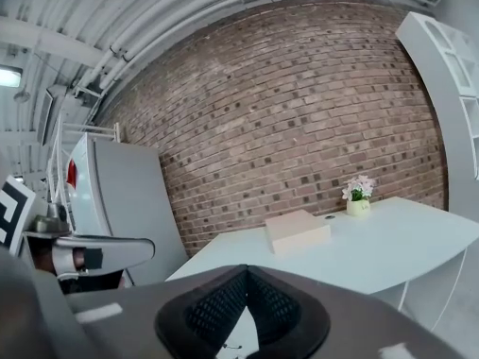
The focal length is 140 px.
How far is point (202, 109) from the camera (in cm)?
89.5
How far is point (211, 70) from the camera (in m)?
0.834
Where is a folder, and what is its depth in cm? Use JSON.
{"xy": [298, 230], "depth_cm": 55.9}
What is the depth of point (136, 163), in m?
0.764
